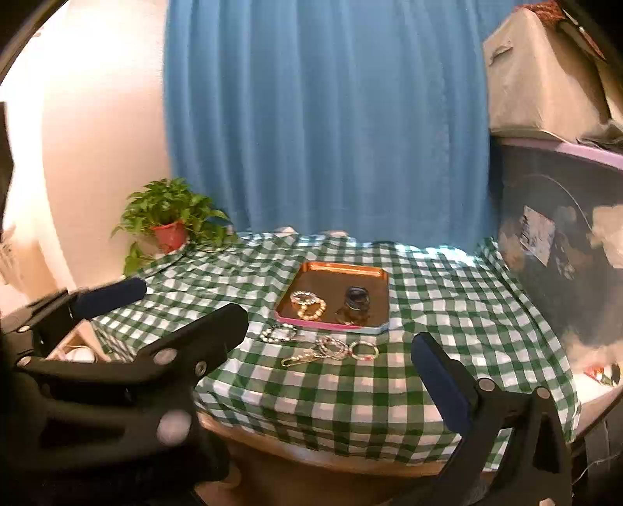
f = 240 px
Question: Less than 540 mm from the camera: is that where the red pot at [169, 230] is?
Answer: no

Question: Which one is more in the foreground, the orange tray at [343, 268] or the gold clip at [301, 357]?
Answer: the gold clip

Question: What's farther from the viewpoint: the blue curtain at [322, 116] or point [457, 110]?
Answer: the blue curtain at [322, 116]

Question: Give me the direct distance from the gold clip at [301, 357] to point [358, 306].
Answer: approximately 166 mm

Question: From this vantage point, how far off is point [319, 317]?
Answer: approximately 519 mm

Question: Depth to point [351, 297], please.
Answer: approximately 526 mm

Question: depth from camera for point [503, 195]
Answer: approximately 590 mm

